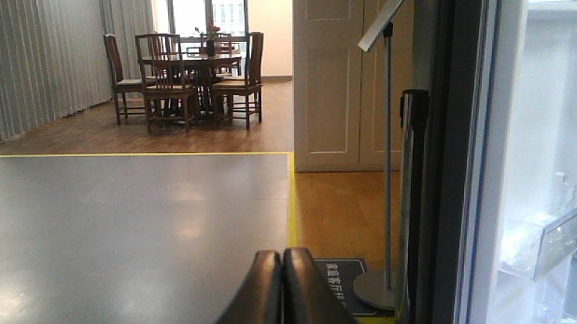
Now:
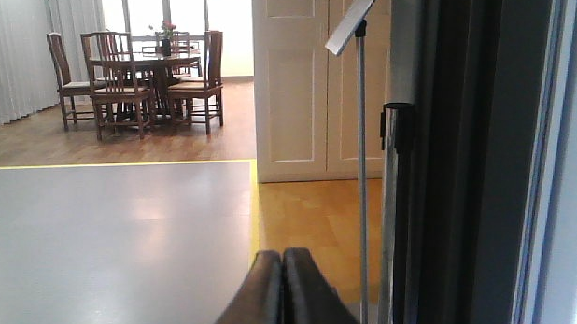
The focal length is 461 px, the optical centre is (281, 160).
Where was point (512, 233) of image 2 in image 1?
[463, 153]
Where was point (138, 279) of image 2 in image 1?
[191, 247]
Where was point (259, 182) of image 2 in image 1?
[295, 172]
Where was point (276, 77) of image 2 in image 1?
[314, 75]
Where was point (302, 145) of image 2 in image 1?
[337, 138]
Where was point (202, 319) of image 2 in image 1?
hidden
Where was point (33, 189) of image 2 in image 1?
[94, 173]
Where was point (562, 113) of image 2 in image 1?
[491, 79]
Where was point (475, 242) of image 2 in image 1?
[443, 162]
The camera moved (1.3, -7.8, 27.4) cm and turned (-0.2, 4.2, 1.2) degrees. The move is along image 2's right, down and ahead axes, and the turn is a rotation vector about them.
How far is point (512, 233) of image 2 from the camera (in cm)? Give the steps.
Same point in image 1: (463, 153)
Lens distortion: small
Corrected for the turn = (463, 153) rotated by (0.2, -4.2, -1.2) degrees = (425, 148)
Disparity in x = 425 − 512 = -87 px
Pixels from centre = 425 − 281 = 144 px
Depth = (focal length × move right − pixels from centre × move ahead) / disparity = (461 × 1.3 − 144 × 27.4) / (-87) = (599.3 − 3945.6) / (-87) = -3346.3 / (-87) = 38.5 cm
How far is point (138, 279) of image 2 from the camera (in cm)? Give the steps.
Same point in image 1: (191, 247)
Lens distortion: small
Corrected for the turn = (191, 247) rotated by (0.2, -4.2, -1.2) degrees = (157, 249)
Disparity in y = 249 − 279 = -30 px
Pixels from centre = 249 − 160 = 89 px
Depth = (focal length × move down − pixels from centre × move ahead) / disparity = (461 × (-7.8) − 89 × 27.4) / (-30) = (-3595.8 − 2438.6) / (-30) = -6034.4 / (-30) = 201.1 cm
